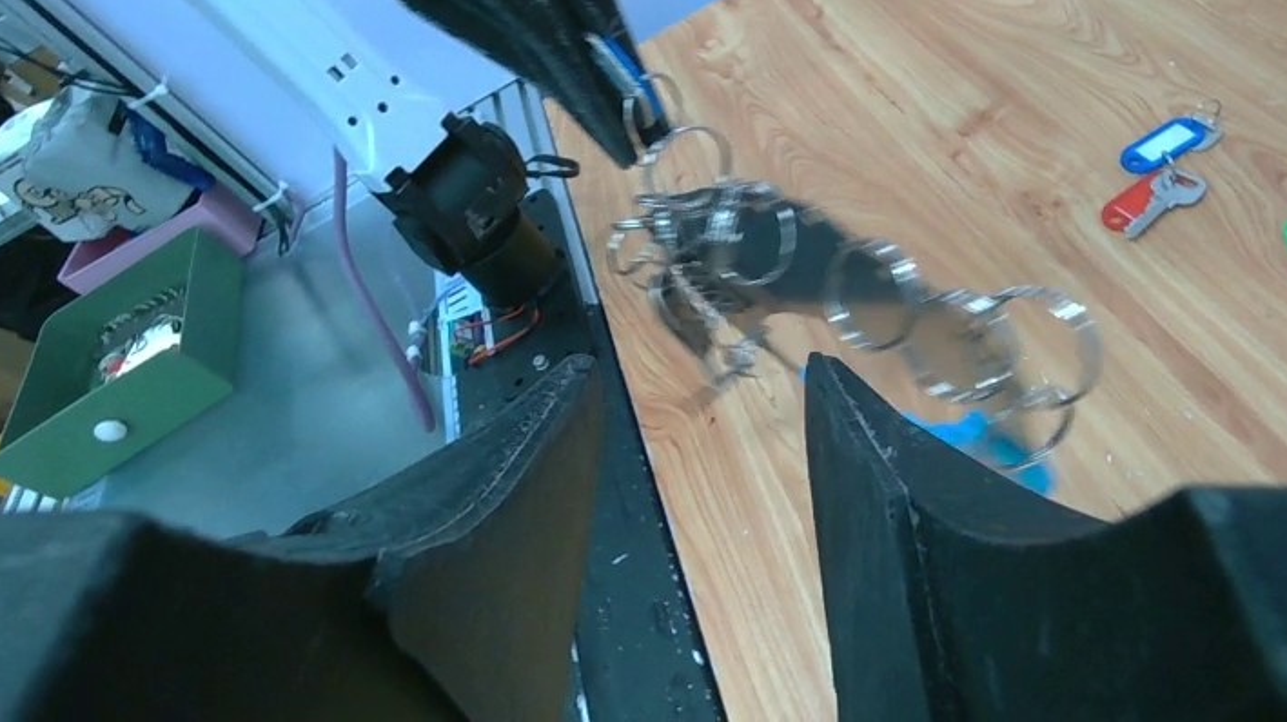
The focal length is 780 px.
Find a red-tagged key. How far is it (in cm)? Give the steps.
Location: (1120, 213)
Opposite edges: (1104, 226), (1151, 185)
Span in the image = √((1151 − 1104)² + (226 − 185)²) = 62 px
Actual span ≈ 3.5 cm
Depth = focal length × actual span ÷ span in the image = 780 × 3.5 ÷ 62 = 44.0 cm
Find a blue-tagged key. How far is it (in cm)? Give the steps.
Location: (1189, 133)
Opposite edges: (1121, 163), (1219, 120)
Span in the image = √((1219 − 1121)² + (163 − 120)²) = 107 px
Actual span ≈ 5.9 cm
Depth = focal length × actual span ÷ span in the image = 780 × 5.9 ÷ 107 = 43.0 cm
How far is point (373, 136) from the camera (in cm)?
44.9
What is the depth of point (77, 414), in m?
0.620
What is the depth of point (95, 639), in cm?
3.3
